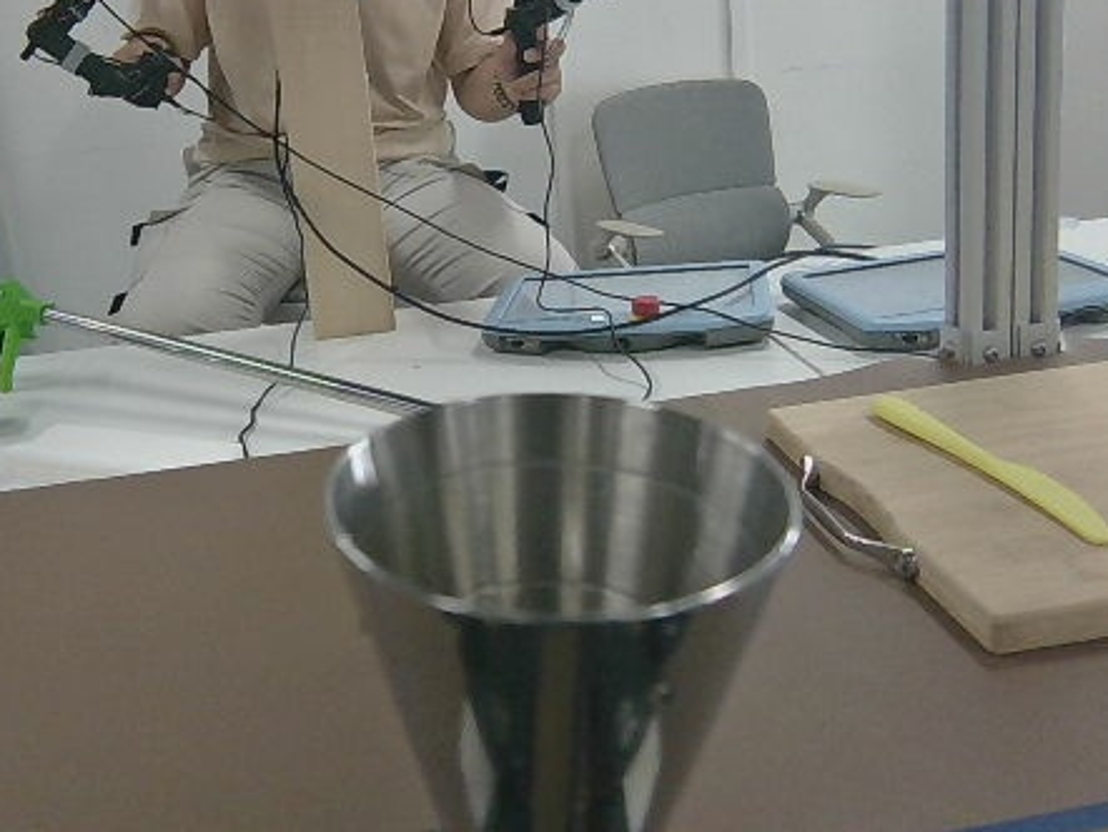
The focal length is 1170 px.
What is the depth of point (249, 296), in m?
1.53
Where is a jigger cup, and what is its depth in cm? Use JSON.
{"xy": [525, 647], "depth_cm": 18.9}
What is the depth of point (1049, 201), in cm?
71.9
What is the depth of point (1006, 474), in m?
0.55
